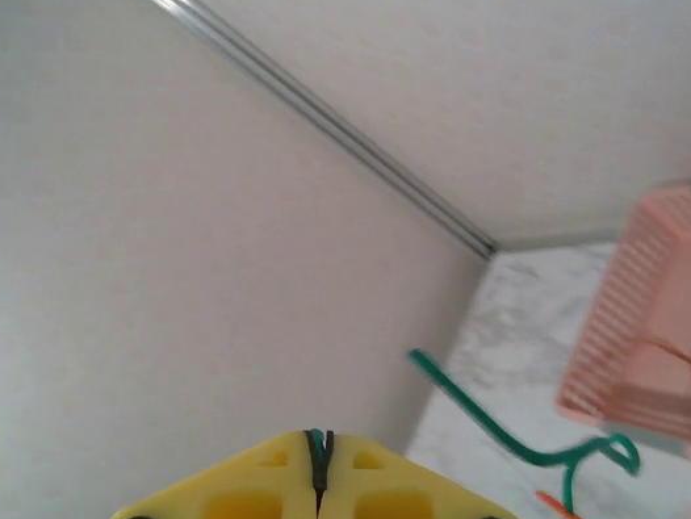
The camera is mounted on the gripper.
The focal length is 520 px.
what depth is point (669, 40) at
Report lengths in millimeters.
Maybe 488 millimeters.
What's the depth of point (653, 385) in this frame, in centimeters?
I'd say 58.7 centimeters.
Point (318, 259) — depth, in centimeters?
Its depth is about 86.9 centimeters.
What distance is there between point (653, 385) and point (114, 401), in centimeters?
Around 67.3 centimeters, point to point.
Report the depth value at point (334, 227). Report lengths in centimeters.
Looks like 88.8 centimeters.
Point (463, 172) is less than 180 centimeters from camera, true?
Yes.
